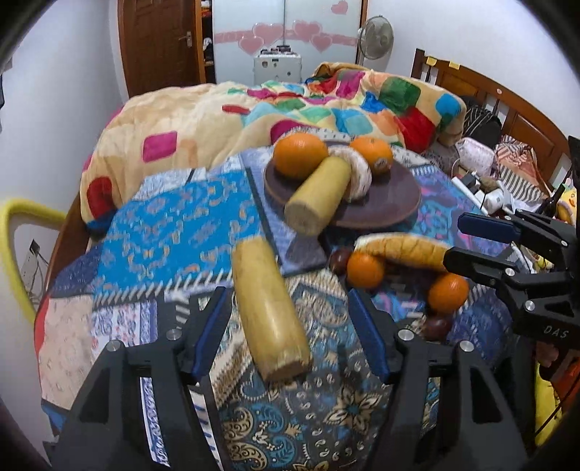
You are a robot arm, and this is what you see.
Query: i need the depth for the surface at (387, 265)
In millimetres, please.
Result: Around 191mm.
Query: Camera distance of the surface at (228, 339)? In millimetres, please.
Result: Around 147mm.
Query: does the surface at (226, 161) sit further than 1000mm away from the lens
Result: No.
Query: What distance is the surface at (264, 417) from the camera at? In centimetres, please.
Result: Around 10.7cm.
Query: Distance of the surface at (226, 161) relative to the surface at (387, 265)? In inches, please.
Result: Around 14.3in.
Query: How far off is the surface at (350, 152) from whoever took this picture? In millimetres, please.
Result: Around 245mm.
